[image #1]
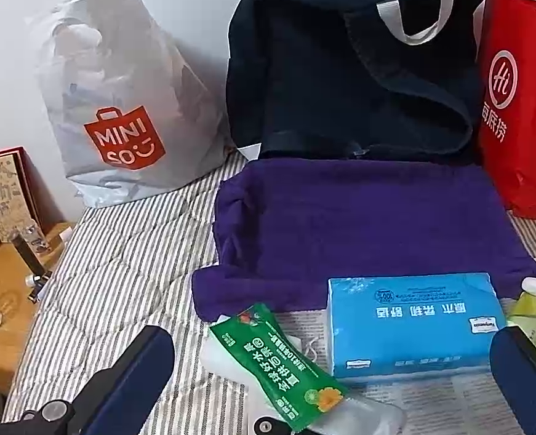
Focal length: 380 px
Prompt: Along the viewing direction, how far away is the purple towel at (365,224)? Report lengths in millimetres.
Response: 452 mm

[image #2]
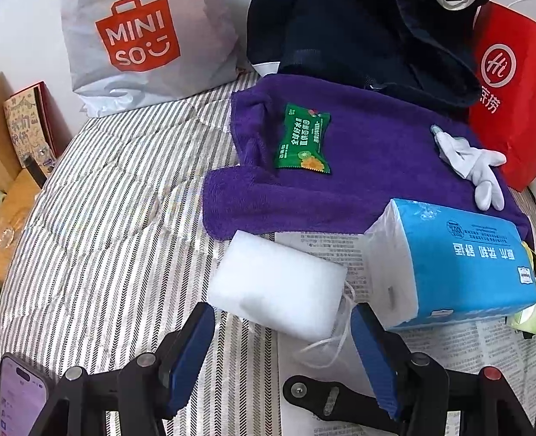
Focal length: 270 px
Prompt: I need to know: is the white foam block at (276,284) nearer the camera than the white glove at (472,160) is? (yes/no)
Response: yes

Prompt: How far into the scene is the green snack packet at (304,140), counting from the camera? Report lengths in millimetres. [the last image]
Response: 271 mm

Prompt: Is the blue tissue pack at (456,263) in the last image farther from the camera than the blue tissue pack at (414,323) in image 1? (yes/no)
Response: no

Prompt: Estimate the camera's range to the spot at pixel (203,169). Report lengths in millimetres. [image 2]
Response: 254 mm

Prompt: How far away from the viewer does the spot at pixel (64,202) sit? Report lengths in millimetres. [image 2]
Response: 223 mm

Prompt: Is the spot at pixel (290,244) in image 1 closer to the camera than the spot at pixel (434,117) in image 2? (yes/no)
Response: no

